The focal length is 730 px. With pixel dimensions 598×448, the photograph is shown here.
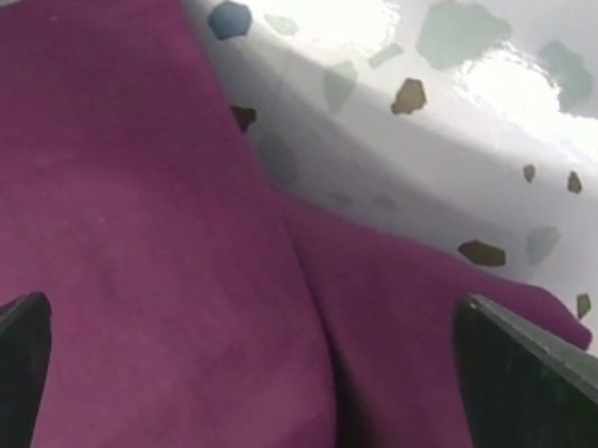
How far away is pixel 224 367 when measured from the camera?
18.7cm

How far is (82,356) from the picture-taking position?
0.670 feet

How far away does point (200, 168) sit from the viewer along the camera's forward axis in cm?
19.0

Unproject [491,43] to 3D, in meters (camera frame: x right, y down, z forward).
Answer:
(0.050, -0.047, 0.191)

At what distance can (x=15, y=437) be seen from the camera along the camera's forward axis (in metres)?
0.12

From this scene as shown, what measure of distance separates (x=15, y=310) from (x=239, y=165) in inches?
3.10

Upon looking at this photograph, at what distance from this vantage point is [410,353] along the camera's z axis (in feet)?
0.57

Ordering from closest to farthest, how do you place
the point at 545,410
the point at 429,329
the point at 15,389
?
the point at 545,410 → the point at 15,389 → the point at 429,329

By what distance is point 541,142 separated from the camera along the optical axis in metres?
0.20

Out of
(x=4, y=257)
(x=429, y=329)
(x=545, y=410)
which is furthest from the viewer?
(x=4, y=257)

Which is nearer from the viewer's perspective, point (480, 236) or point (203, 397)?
point (203, 397)

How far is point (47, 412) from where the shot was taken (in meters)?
0.22

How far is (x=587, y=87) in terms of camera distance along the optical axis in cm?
18.5

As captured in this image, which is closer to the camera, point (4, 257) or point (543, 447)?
point (543, 447)

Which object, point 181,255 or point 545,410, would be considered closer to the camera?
point 545,410

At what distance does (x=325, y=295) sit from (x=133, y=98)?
77 millimetres

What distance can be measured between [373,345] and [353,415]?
18mm

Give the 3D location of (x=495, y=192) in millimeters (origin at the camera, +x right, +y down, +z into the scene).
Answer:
(55, -9, 209)

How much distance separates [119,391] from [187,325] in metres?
0.03

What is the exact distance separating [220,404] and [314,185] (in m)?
0.08

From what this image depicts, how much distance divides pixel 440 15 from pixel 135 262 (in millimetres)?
103

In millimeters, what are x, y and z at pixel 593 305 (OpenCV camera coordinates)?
(84, 23, 212)

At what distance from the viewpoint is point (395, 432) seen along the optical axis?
17.2 cm
